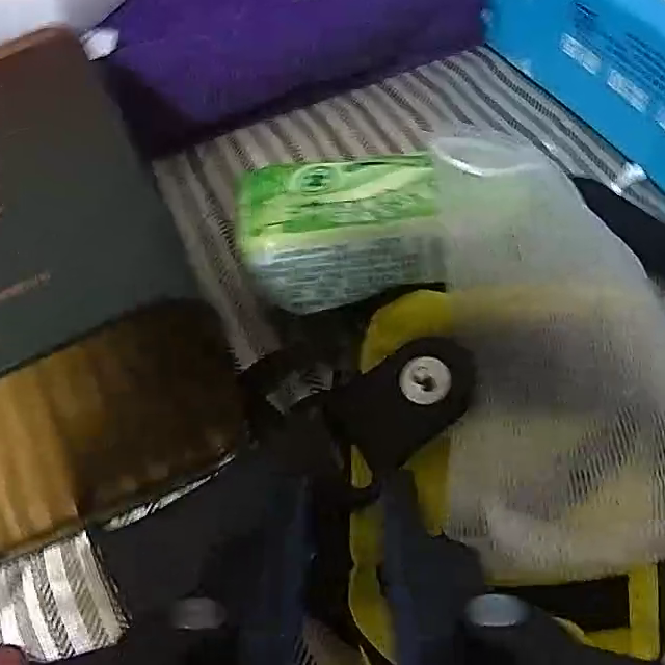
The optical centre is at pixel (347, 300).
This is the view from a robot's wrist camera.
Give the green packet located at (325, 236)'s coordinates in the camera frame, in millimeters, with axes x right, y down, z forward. [-3, -20, 139]
